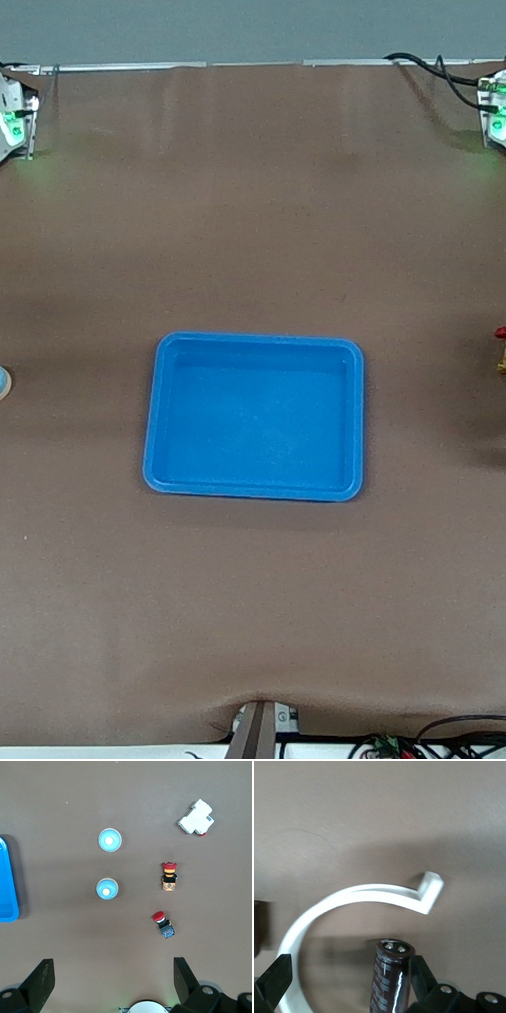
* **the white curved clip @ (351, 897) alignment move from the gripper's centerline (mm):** 2 to the right, 58 up
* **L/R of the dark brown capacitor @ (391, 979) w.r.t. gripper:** right
